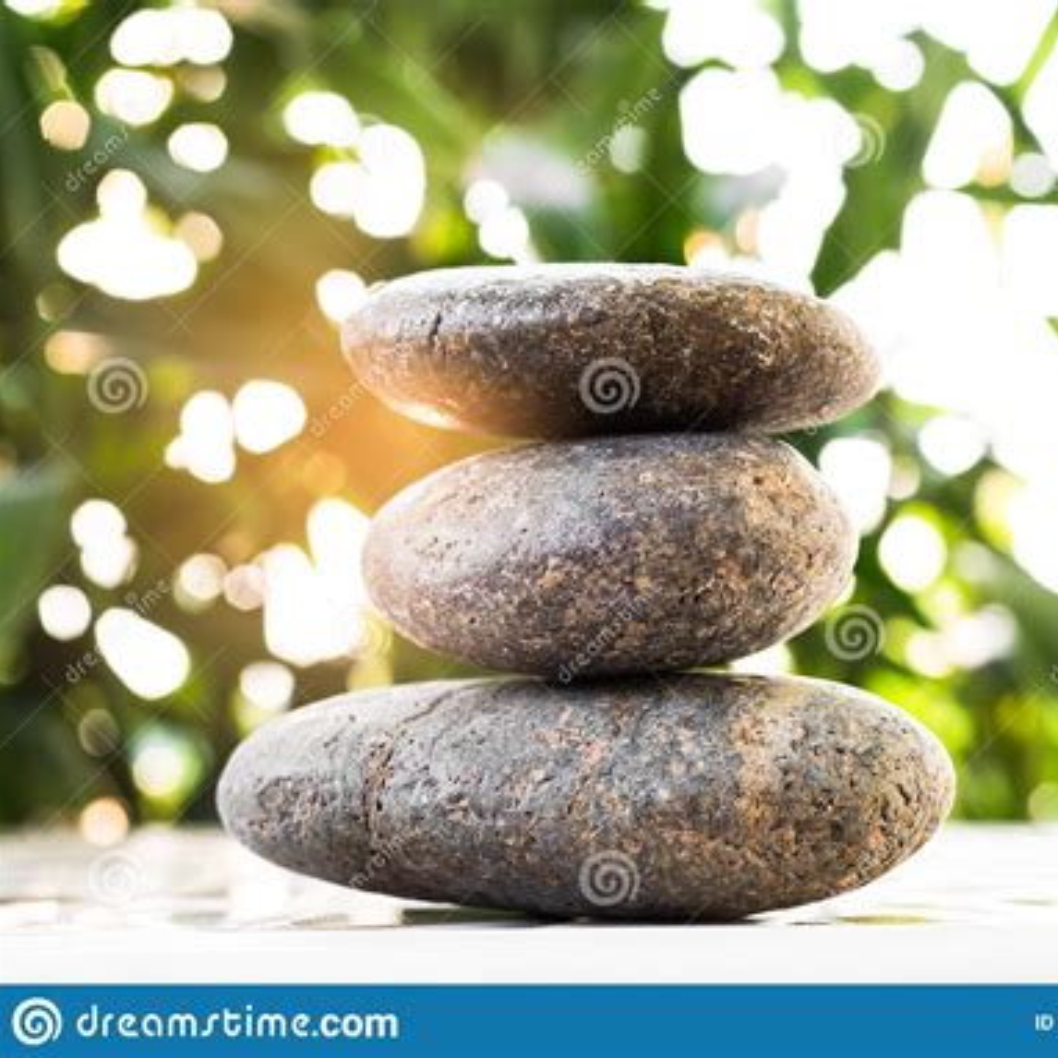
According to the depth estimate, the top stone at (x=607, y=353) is 52.4 cm from the camera.
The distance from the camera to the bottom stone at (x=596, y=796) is 51.5 cm.
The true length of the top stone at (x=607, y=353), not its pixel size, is 9.2 cm.
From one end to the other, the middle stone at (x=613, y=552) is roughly 8.2 cm.
